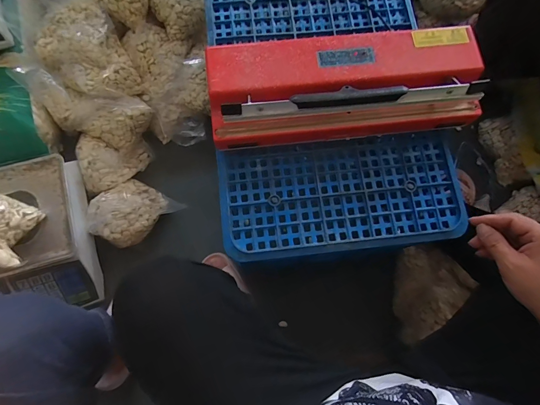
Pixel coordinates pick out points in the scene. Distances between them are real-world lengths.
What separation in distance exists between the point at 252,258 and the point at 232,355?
168 mm

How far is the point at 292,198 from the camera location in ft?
1.688

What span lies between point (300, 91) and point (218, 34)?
0.781 feet

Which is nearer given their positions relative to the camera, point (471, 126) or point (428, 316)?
point (428, 316)

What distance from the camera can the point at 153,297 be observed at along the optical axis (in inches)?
13.41

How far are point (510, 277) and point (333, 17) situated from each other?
526 mm

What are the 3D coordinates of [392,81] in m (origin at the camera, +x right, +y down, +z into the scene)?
(0.189, -0.186, 0.482)

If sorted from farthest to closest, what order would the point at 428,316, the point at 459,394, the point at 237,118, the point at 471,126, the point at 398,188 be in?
the point at 471,126, the point at 428,316, the point at 398,188, the point at 237,118, the point at 459,394

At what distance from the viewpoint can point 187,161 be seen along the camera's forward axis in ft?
2.811

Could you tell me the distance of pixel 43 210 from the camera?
687 millimetres

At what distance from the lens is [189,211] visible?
0.836 m

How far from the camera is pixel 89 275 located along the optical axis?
706 mm

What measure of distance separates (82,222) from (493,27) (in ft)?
3.386

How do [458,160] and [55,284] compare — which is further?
[458,160]

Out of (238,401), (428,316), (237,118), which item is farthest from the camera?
(428,316)

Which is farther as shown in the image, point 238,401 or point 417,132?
point 417,132

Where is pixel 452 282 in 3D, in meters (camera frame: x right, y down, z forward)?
(0.415, 0.181, 0.710)

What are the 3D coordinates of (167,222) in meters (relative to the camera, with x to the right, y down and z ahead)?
(-0.264, 0.051, 0.808)

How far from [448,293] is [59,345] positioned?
720 millimetres

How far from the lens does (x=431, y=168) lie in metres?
0.541

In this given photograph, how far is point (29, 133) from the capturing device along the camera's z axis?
0.724 meters

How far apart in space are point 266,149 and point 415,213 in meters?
0.272

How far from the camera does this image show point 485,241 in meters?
0.364
